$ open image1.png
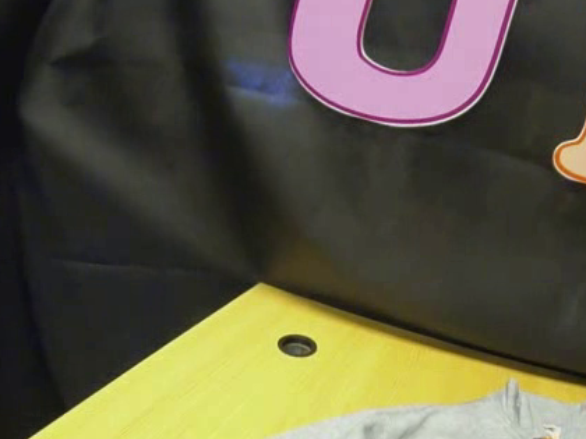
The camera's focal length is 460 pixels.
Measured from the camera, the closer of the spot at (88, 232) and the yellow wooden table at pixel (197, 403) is the yellow wooden table at pixel (197, 403).
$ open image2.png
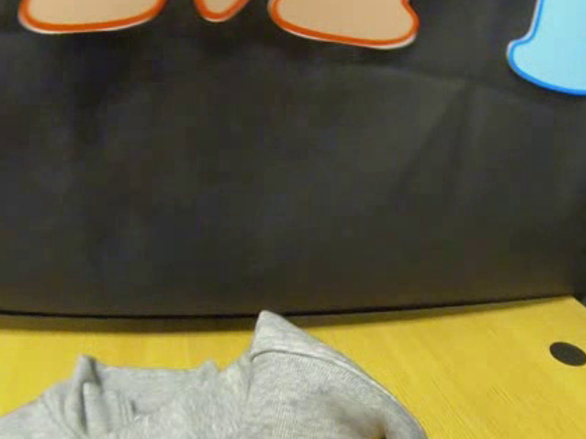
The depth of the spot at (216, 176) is 36.1 centimetres.
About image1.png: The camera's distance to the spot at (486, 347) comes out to 54.6 centimetres.
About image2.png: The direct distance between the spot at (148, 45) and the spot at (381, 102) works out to 20.0 centimetres.
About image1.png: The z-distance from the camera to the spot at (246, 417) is 40.5 centimetres.
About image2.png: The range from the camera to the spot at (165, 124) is 33.3 centimetres.
